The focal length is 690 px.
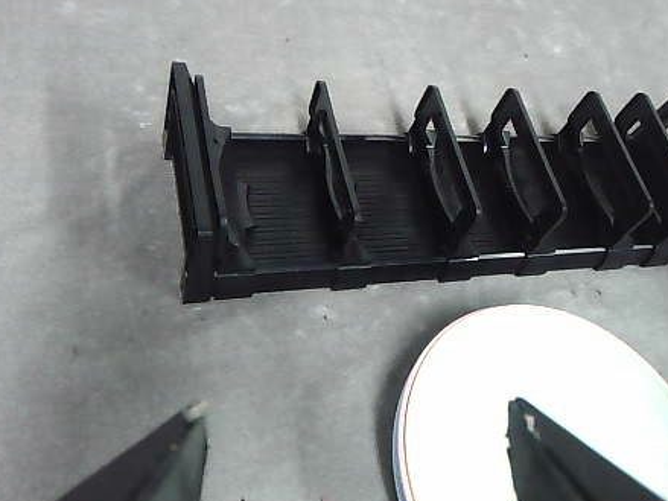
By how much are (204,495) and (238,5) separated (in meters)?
0.376

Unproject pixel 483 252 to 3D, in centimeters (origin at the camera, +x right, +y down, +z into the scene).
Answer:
(10.2, 0.1, 46.9)

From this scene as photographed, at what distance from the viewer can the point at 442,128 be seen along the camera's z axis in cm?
44.6

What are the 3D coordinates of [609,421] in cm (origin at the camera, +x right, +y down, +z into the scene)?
(17.8, 11.0, 44.2)

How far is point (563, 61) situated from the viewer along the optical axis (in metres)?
0.634

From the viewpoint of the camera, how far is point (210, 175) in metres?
0.373

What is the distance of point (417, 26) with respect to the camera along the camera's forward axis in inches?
23.77

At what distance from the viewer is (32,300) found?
39.3 centimetres

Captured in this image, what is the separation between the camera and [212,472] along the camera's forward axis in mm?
371

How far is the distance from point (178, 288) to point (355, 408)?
0.422 feet

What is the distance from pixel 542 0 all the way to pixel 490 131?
231 mm

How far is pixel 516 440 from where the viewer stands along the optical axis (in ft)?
0.365

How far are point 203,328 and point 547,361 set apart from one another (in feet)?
0.725

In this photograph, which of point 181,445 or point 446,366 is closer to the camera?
point 181,445

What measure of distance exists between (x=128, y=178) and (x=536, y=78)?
0.368m

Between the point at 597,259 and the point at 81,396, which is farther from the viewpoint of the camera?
the point at 597,259

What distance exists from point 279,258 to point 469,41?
299mm

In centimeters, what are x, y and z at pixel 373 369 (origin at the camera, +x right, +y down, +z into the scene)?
(2.5, 7.4, 42.8)

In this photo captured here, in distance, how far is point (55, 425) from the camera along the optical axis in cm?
36.3

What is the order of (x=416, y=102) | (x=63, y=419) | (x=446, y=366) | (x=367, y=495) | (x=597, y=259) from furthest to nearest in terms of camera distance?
(x=416, y=102) > (x=597, y=259) > (x=446, y=366) > (x=367, y=495) > (x=63, y=419)

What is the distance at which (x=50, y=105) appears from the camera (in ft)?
1.512

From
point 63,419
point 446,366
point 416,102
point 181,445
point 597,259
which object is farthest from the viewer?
point 416,102

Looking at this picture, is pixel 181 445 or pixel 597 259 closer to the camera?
pixel 181 445
